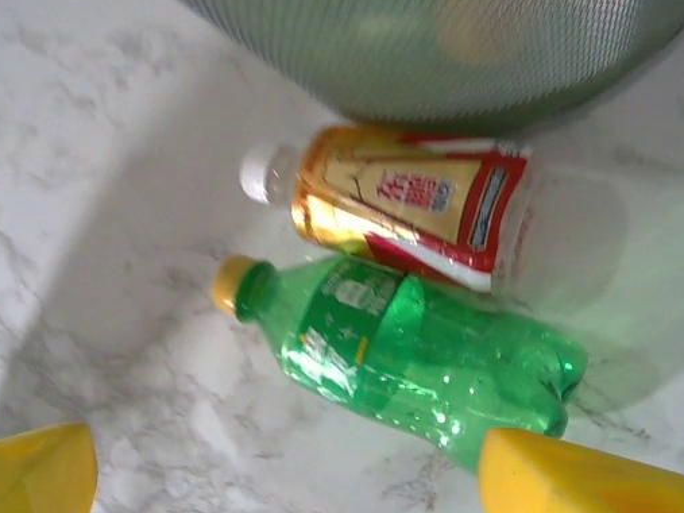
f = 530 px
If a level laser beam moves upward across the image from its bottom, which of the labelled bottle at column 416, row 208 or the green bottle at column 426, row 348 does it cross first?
the green bottle
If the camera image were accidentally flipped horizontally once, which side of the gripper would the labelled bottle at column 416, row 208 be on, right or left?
left
